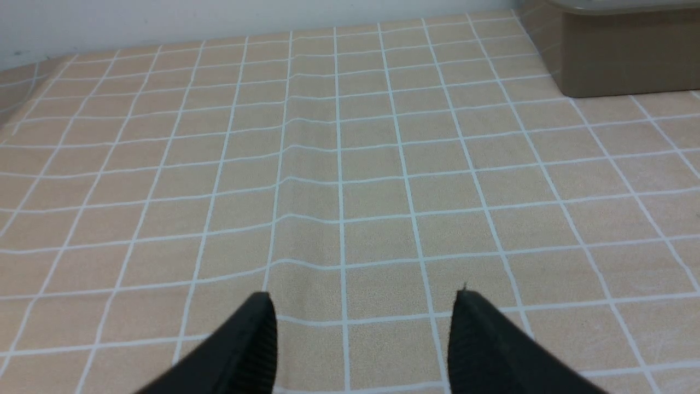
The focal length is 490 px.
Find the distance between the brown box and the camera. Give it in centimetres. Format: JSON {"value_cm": 35.3}
